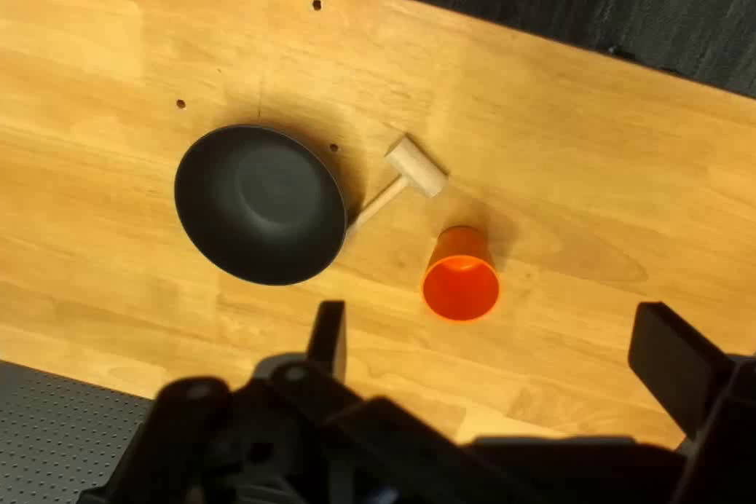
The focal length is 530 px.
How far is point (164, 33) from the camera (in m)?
0.510
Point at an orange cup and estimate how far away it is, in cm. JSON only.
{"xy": [459, 286], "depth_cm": 55.9}
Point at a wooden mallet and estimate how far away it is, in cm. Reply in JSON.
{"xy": [421, 173], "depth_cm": 51.9}
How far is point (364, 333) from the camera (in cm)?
66.7
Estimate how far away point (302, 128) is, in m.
0.541
